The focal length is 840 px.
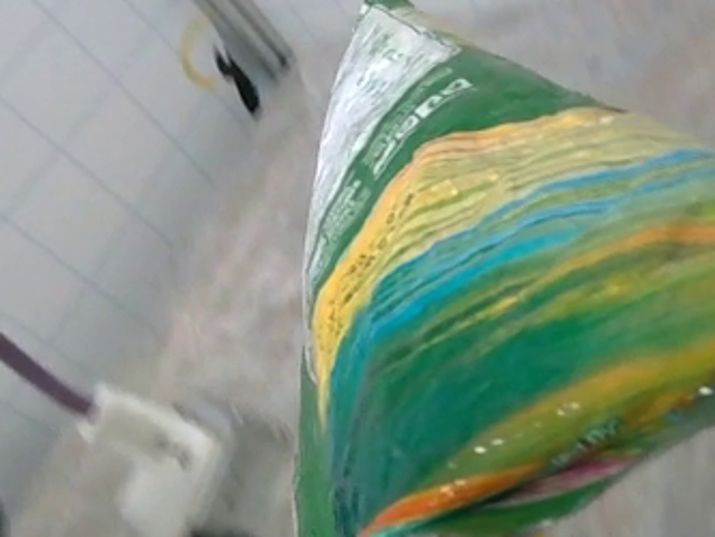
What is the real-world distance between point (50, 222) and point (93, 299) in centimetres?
8.6

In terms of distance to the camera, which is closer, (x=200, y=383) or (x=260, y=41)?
(x=200, y=383)

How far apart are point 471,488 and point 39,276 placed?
2.460 feet

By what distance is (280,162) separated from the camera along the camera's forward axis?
0.78 metres

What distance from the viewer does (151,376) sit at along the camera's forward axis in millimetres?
688

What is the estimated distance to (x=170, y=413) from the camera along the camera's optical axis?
28.7cm

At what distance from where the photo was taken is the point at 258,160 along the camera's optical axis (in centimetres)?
80.5

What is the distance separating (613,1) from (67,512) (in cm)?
57.1

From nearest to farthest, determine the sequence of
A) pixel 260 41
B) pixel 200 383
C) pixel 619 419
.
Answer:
pixel 619 419 → pixel 200 383 → pixel 260 41

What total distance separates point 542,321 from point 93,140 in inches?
30.67

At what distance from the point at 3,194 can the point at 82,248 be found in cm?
9.0

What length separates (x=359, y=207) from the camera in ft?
0.34

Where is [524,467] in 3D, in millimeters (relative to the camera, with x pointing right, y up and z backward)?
(15, -18, -75)

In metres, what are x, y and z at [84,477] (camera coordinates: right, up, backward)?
(-0.216, -0.166, -0.655)

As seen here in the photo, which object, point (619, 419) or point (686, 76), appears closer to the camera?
point (619, 419)

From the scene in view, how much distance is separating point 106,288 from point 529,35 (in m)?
0.45

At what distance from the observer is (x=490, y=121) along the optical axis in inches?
3.95

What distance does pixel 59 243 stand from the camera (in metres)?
0.78

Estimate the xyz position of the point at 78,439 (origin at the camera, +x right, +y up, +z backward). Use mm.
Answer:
(-234, -143, -695)

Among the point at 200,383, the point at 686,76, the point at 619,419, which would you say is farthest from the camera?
the point at 200,383

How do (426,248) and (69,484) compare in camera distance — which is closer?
(426,248)

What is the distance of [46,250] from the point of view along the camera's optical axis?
2.518 ft

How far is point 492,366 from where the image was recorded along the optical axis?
3.10 inches
